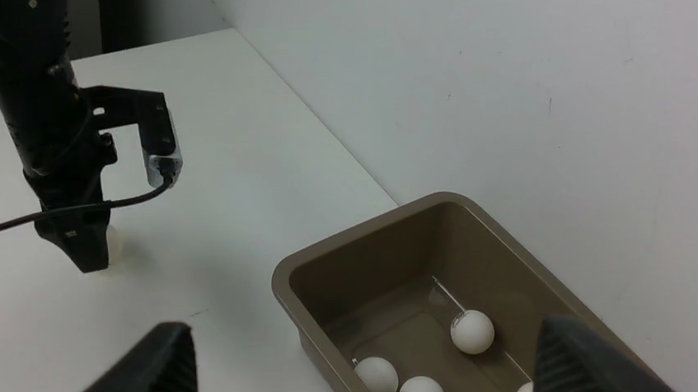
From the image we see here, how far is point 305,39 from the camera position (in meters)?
0.904

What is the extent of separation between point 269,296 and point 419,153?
0.222 meters

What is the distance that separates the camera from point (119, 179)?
79.3 centimetres

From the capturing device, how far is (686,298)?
587 mm

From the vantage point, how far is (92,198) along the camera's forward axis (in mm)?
590

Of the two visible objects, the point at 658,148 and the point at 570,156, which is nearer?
the point at 658,148

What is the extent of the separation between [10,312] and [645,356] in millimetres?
549

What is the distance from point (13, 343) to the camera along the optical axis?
0.639 meters

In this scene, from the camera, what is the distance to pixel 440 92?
0.741 meters

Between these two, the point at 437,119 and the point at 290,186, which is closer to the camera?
the point at 437,119

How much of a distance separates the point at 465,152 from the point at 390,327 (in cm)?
18.7

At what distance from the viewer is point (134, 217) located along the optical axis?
76.0 centimetres

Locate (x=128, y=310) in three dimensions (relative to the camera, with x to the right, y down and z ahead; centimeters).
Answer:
(-20.0, 10.4, 68.2)

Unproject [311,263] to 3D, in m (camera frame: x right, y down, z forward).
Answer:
(-0.032, 0.059, 0.653)

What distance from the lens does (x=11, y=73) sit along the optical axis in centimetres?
50.3

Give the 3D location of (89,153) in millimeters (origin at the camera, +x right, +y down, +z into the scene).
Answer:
(-199, -33, 574)

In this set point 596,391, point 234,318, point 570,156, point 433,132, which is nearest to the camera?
point 596,391

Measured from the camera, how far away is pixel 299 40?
3.006 feet

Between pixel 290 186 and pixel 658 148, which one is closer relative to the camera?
pixel 658 148

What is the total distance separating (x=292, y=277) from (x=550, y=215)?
23.9cm

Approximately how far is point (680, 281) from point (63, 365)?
0.507m

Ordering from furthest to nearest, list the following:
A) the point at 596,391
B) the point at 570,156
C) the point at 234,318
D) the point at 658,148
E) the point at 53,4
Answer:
the point at 234,318
the point at 570,156
the point at 658,148
the point at 53,4
the point at 596,391

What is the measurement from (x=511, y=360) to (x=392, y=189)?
23.6 centimetres
